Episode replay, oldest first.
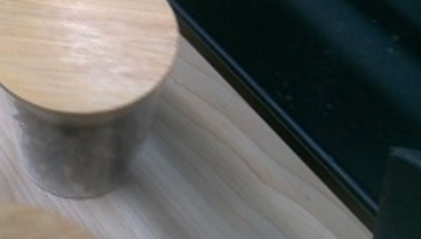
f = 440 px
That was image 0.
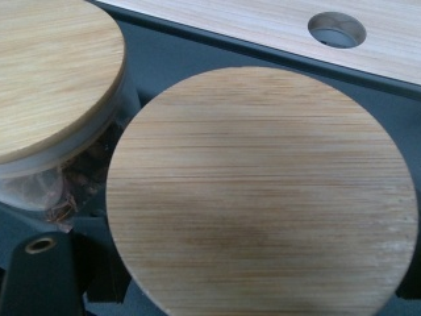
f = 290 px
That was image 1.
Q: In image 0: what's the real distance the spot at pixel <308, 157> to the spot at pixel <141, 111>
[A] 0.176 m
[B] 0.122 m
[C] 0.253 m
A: B
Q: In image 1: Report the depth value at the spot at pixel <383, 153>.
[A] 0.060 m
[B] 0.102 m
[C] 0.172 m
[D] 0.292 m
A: A
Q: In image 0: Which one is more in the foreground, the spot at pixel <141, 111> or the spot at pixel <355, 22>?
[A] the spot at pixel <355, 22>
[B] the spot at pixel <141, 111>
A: B
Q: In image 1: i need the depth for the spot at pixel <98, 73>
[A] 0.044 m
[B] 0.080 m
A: B
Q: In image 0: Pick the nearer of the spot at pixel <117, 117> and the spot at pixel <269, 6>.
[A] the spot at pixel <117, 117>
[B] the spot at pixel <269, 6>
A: A
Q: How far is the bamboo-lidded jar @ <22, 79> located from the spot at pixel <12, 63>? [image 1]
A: 0.008 m
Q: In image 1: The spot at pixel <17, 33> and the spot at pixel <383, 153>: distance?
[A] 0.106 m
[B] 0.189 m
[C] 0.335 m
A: A
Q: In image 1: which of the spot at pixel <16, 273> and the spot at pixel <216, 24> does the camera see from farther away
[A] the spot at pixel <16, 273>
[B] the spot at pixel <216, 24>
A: B
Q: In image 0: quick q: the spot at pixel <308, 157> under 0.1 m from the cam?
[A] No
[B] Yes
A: A
